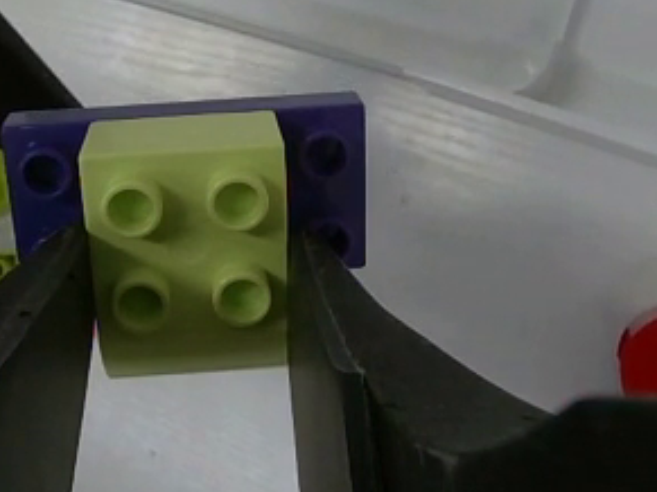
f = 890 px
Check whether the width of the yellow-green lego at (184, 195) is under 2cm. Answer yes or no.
no
